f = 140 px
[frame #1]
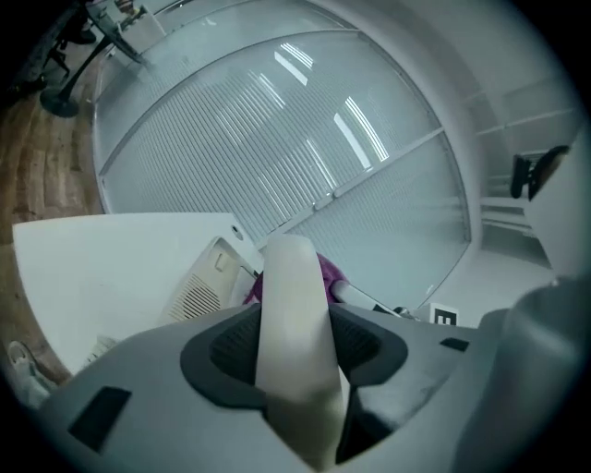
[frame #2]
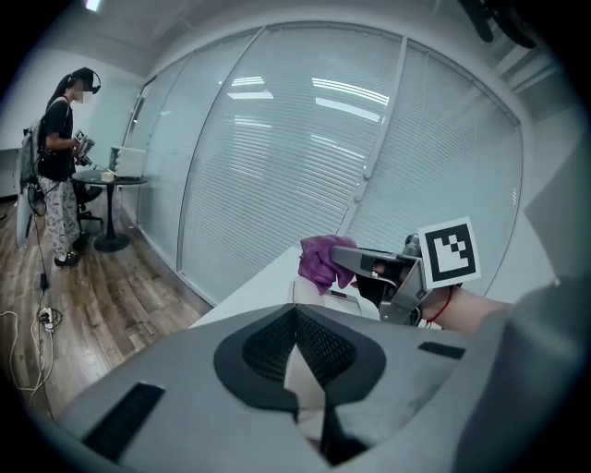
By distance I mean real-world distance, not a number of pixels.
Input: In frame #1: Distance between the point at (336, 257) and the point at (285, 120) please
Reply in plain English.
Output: Approximately 28.0 inches.
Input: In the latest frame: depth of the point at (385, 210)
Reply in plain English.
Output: The depth is 22.2 inches.
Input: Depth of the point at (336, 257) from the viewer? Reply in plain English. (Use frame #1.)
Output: Depth: 26.8 inches.
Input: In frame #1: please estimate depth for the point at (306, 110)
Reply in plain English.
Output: Around 21.7 inches.
